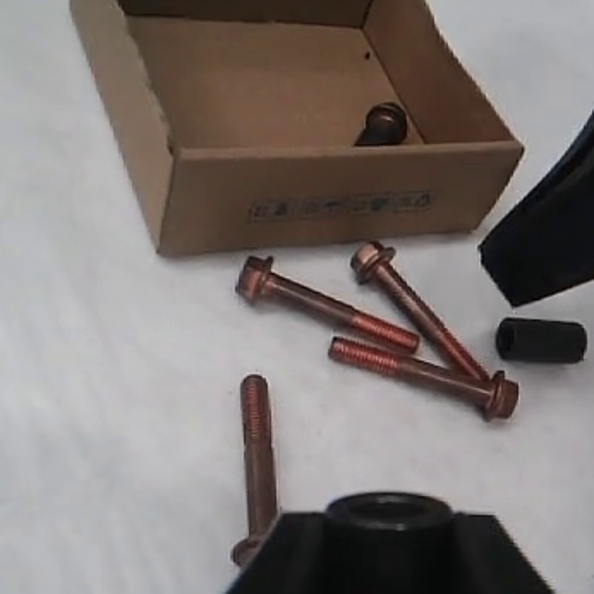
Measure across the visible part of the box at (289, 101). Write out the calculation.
Physical size: about 16.0 cm
Edges: (108, 115), (480, 87)
Size in the image = sqrt((480 - 108)^2 + (115 - 87)^2) = 373 px
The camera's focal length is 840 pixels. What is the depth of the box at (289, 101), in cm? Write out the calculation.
Distance from the camera = focal length * physical size / size in the image = 840 * 16.0 / 373 = 36.0 cm
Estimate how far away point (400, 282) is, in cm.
34.2
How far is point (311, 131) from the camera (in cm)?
38.9
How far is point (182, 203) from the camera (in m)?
0.303
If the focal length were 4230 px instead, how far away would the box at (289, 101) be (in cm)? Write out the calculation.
Distance from the camera = focal length * physical size / size in the image = 4230 * 16.0 / 373 = 181.4 cm
